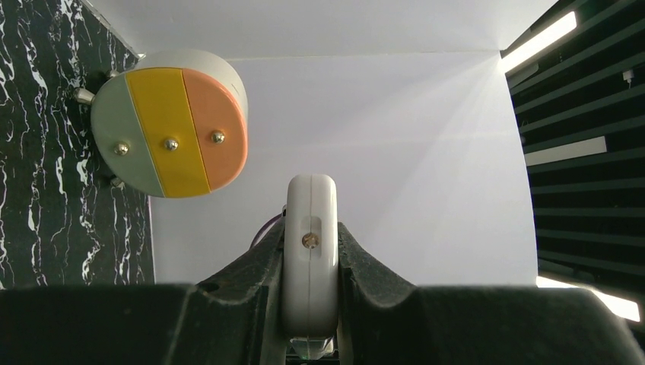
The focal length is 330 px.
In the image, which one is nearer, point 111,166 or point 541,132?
point 111,166

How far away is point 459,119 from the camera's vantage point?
2.878ft

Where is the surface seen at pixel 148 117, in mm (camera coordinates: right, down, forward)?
(-261, -106, 507)

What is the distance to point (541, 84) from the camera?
2.246 metres

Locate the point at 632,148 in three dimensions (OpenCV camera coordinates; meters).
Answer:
(1.696, -0.199, 1.743)

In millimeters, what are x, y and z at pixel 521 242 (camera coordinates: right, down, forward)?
(531, 146, 844)

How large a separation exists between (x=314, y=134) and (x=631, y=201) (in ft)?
6.480

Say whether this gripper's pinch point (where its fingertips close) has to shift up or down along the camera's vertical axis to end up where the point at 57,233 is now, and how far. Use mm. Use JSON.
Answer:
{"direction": "down", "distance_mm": 47}

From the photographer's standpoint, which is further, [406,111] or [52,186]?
[406,111]

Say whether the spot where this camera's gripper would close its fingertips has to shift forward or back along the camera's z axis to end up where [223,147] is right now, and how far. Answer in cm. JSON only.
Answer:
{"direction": "forward", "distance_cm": 40.8}

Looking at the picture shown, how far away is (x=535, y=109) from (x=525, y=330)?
279.4 cm

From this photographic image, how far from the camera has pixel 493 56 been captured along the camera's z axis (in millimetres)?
910

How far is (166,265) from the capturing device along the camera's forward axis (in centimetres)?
79.3

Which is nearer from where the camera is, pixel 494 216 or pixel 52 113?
pixel 52 113

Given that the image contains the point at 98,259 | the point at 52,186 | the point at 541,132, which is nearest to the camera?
the point at 52,186

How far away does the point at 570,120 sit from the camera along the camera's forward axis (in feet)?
6.728

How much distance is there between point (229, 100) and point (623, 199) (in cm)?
227.5

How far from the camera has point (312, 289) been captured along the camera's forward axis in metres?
0.098

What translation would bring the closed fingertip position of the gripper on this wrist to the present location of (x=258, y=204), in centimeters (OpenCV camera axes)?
(-14.3, 3.1, 68.0)

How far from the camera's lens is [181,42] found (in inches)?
29.81

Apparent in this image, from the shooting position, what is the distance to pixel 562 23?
200.8 cm

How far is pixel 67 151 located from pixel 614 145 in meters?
2.453

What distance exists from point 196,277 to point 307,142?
434mm

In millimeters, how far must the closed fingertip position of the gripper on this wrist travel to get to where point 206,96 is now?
425

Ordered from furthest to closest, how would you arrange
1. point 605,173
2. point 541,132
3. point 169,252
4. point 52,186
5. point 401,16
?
point 541,132 > point 605,173 > point 169,252 > point 401,16 > point 52,186

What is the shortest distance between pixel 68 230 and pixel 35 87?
0.640 ft

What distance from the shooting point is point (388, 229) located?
32.83 inches
